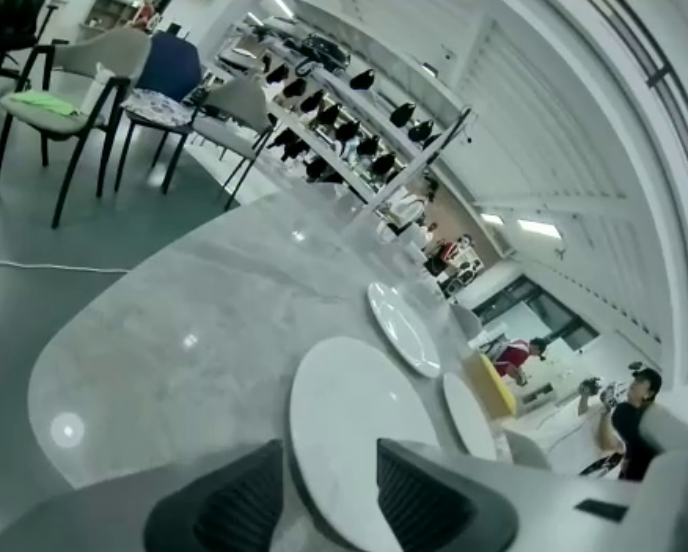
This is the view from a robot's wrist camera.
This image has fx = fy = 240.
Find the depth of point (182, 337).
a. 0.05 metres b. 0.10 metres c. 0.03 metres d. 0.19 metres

b

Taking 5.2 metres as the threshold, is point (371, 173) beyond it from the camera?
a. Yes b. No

b

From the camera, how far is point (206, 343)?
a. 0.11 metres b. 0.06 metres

a

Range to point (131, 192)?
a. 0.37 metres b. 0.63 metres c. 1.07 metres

c

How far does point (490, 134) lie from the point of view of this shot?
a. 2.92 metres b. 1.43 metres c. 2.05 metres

a

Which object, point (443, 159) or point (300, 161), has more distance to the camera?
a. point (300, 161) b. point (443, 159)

b

